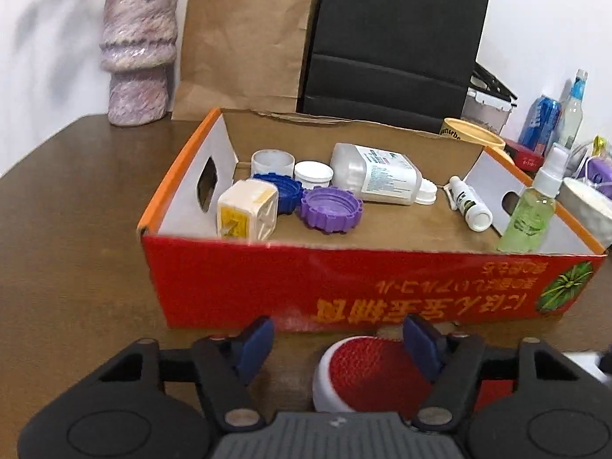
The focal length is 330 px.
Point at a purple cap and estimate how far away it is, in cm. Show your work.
Pixel: (330, 210)
Endpoints: (300, 209), (362, 209)
Span in pixels = 362 − 300 = 62 px
Real span ≈ 5.2 cm
Depth = focal length × real span ÷ span in pixels = 330 × 5.2 ÷ 62 = 27.7 cm
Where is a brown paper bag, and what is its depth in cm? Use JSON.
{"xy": [247, 17], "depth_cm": 40.5}
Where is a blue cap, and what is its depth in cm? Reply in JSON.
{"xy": [288, 188], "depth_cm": 29.4}
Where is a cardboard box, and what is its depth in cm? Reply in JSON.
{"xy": [415, 258], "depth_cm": 16.2}
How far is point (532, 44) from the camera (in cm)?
52.0
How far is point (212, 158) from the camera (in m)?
0.259
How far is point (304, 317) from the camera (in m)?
0.178
